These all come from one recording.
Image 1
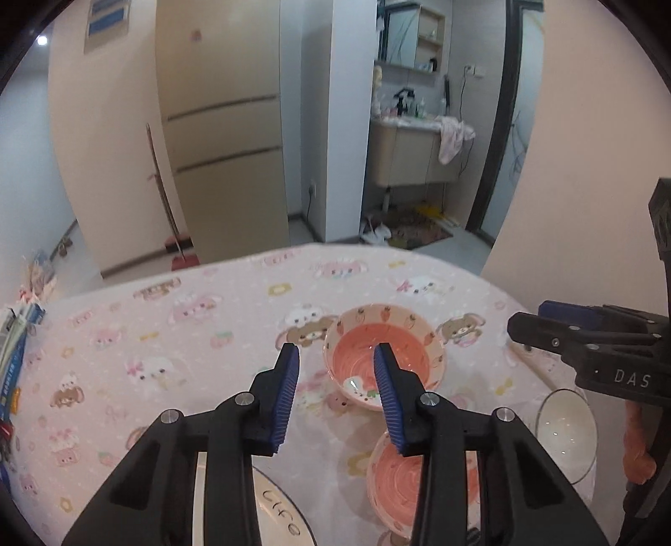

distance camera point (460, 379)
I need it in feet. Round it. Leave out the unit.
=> 1
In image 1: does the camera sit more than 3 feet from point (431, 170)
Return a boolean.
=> True
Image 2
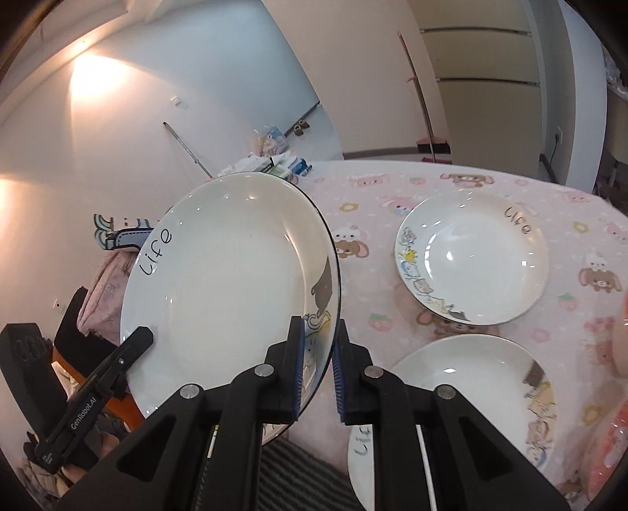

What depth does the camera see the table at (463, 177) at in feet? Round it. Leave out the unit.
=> 1
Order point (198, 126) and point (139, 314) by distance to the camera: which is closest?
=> point (139, 314)
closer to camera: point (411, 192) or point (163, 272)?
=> point (163, 272)
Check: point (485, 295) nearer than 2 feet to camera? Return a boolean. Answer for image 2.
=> True
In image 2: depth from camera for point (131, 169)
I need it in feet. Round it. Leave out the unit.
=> 5
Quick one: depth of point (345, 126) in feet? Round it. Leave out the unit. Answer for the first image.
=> 4
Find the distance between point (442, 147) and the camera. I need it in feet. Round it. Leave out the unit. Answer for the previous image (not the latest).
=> 5
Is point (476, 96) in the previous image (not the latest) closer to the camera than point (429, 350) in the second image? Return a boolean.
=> False
